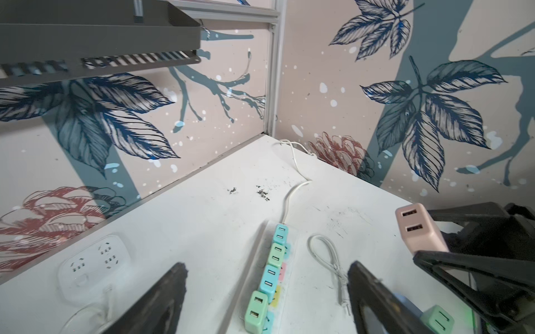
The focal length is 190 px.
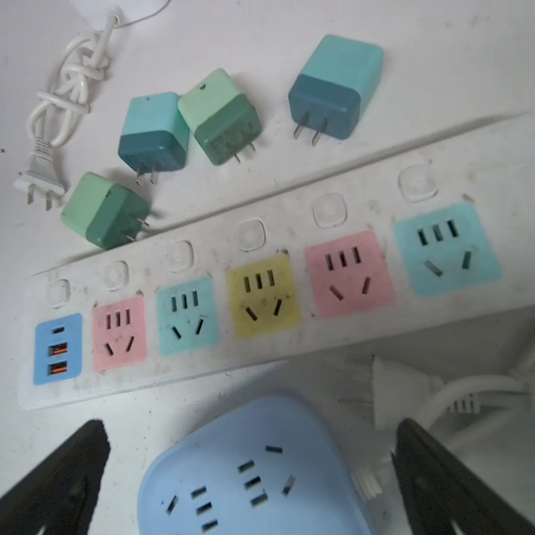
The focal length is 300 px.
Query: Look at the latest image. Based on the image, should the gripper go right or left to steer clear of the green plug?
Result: Right
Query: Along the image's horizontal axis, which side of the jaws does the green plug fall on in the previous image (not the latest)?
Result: Right
